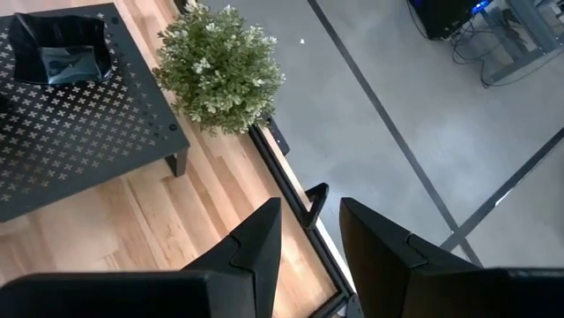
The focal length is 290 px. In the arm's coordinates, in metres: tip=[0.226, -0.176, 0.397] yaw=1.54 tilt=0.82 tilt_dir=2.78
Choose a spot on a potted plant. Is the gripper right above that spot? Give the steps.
Potted plant: pixel (218, 70)
Spot straight below the gripper: (210, 263)
Offset right in the image ≈ -0.033 m, after correcting for the viewing angle (in raw pixels, the point is right of the landing spot)
Offset up in the image ≈ 0.239 m
Image right, in the arm's axes = (cos(yaw), sin(yaw)) = (cos(1.54), sin(1.54)) = (0.031, 1.000)
Image up, in the arm's axes = (-sin(yaw), cos(yaw)) = (-1.000, 0.031)
Move = offset right · image right + offset up · image up = -0.033 · (0.031, 1.000) + 0.239 · (-1.000, 0.031) = (-0.240, -0.026) m
Target = tip + move = (0.226, -0.176) + (-0.240, -0.026) = (-0.014, -0.202) m
Distance to move = √((-0.240)² + (-0.026)²) = 0.241 m
Lined up (within 0.02 m)? 0.241 ≥ 0.02, so no
